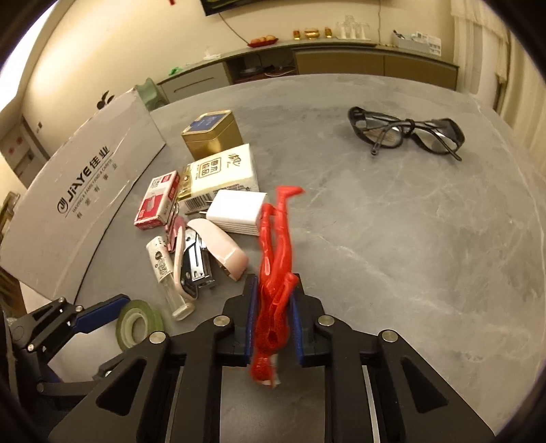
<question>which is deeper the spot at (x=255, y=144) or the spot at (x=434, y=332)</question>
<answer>Ranking the spot at (x=255, y=144) and the spot at (x=434, y=332) by depth, the farther comes out as the spot at (x=255, y=144).</answer>
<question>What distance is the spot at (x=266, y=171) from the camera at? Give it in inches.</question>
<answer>The spot at (x=266, y=171) is at a depth of 8.0 inches.</answer>
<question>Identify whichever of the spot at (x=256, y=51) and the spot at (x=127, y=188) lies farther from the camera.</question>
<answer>Of the pair the spot at (x=256, y=51) and the spot at (x=127, y=188), the one farther out is the spot at (x=256, y=51).</answer>
